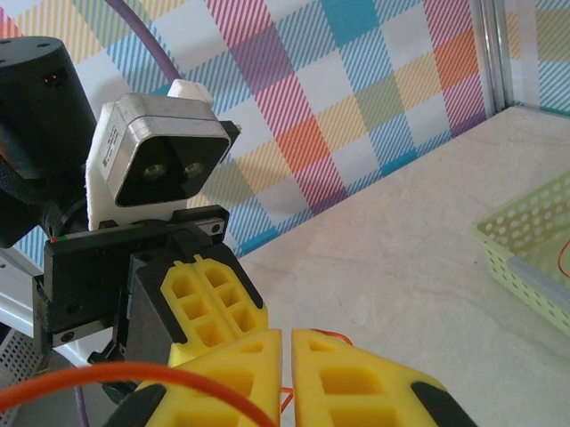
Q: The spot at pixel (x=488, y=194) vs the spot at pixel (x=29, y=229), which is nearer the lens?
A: the spot at pixel (x=29, y=229)
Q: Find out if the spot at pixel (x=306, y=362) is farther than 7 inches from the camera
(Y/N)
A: N
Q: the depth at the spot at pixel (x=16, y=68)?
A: approx. 6.2 inches
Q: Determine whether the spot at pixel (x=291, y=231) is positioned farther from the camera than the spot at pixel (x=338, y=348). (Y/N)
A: Y
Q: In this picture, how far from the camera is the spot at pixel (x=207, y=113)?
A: approx. 5.6 inches
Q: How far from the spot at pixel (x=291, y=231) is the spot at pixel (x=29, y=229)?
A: approx. 19.3 inches
